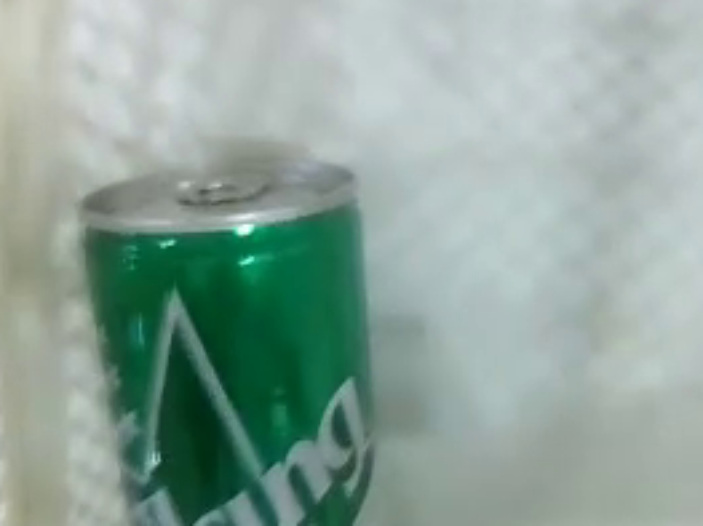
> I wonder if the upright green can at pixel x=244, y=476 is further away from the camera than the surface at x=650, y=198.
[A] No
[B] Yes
[A]
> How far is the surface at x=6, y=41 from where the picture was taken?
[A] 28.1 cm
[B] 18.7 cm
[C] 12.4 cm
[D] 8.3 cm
[B]
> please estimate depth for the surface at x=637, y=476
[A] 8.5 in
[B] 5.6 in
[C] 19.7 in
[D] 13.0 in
[A]
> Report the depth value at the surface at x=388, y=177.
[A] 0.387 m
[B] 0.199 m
[B]
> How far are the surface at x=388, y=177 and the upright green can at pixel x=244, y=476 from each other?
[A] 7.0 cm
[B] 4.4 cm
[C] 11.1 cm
[A]
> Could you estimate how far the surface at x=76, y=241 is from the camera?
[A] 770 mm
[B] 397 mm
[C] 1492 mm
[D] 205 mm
[D]
